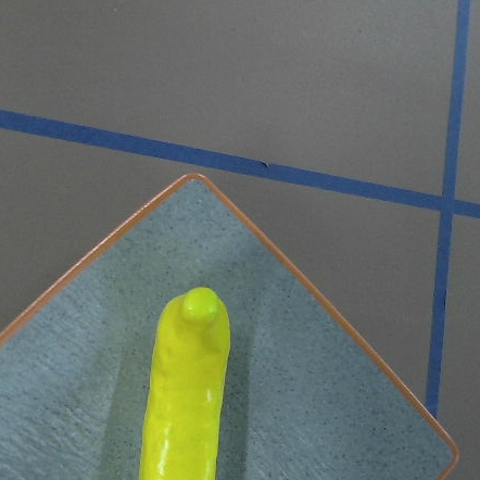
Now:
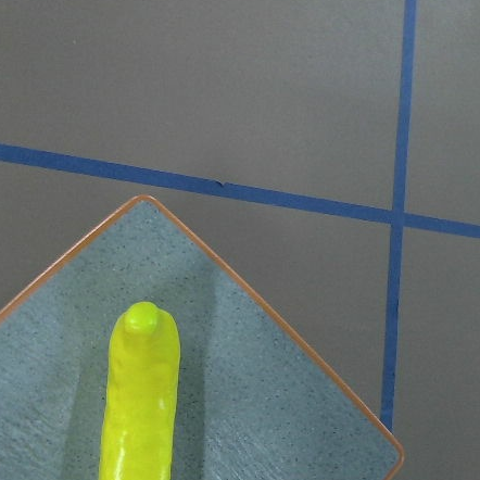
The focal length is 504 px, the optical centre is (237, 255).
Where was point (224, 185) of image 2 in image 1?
[268, 165]
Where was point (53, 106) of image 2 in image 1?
[93, 79]
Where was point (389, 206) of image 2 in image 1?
[439, 192]
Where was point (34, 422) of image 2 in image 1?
[74, 411]
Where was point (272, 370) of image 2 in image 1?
[321, 362]
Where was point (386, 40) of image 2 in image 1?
[440, 15]
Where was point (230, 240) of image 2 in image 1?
[274, 224]
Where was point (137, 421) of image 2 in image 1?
[183, 413]
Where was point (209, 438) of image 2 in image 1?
[252, 430]
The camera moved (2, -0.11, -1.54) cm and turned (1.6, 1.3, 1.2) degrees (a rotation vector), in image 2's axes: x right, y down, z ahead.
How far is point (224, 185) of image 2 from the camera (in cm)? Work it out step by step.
Same point in image 1: (268, 165)
Lens distortion: small
Without the rotation = (268, 165) rotated by (-1.6, -1.3, -1.2) degrees = (255, 179)
Parallax in x = 255 − 224 = 31 px
Pixels from centre = 255 − 237 = 18 px
Depth = (focal length × move right − pixels from centre × move ahead) / parallax = (504 × 2 − 18 × (-1.54)) / 31 = (1008 − (-27.72)) / 31 = 1035.72 / 31 = 33.4 cm
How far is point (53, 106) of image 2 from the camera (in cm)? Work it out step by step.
Same point in image 1: (93, 79)
Lens distortion: small
Without the rotation = (93, 79) rotated by (-1.6, -1.3, -1.2) degrees = (78, 97)
Parallax in x = 78 − 53 = 25 px
Pixels from centre = 78 − 237 = -159 px
Depth = (focal length × move right − pixels from centre × move ahead) / parallax = (504 × 2 − (-159) × (-1.54)) / 25 = (1008 − 244.86) / 25 = 763.14 / 25 = 30.5 cm
